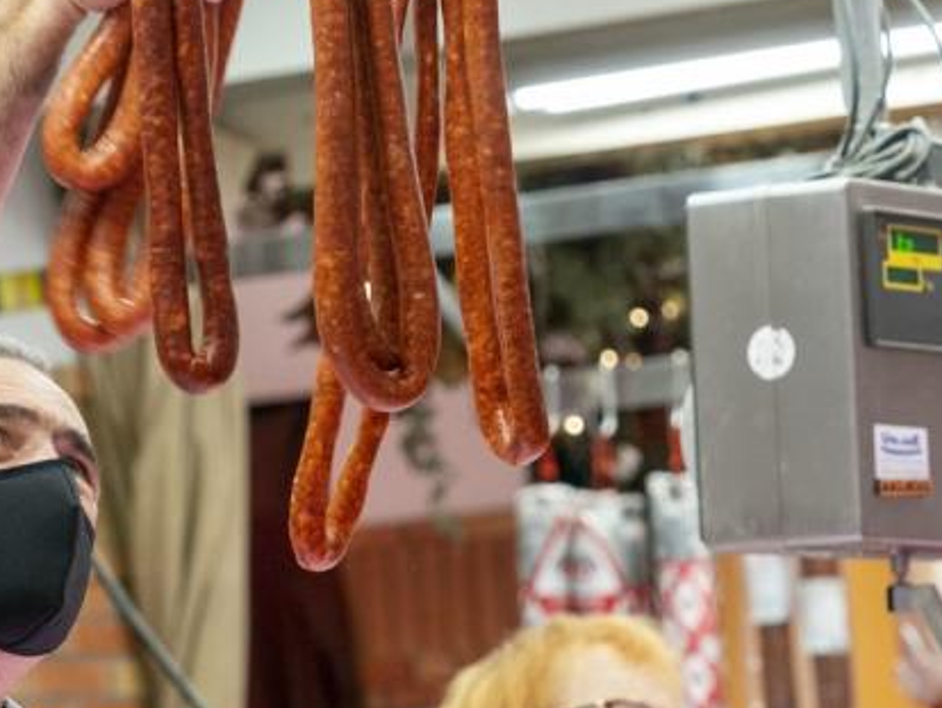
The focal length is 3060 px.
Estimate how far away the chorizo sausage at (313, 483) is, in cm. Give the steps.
Endpoints: (346, 389), (306, 571)
Actual size ≈ 12.1 cm
Size in the image = √((346 − 306)² + (571 − 389)²) = 186 px
Distance = focal length × actual size / size in the image = 3060 × 12.1 / 186 = 199.1 cm
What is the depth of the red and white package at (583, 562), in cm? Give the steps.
Endpoints: (536, 484), (536, 622)
Actual size ≈ 26.3 cm
Size in the image = 622 − 484 = 138 px
Distance = focal length × actual size / size in the image = 3060 × 26.3 / 138 = 583.2 cm
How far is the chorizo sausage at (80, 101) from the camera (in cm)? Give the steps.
Endpoints: (103, 16), (111, 187)
Actual size ≈ 10.8 cm
Size in the image = √((111 − 103)² + (187 − 16)²) = 171 px
Distance = focal length × actual size / size in the image = 3060 × 10.8 / 171 = 193.3 cm
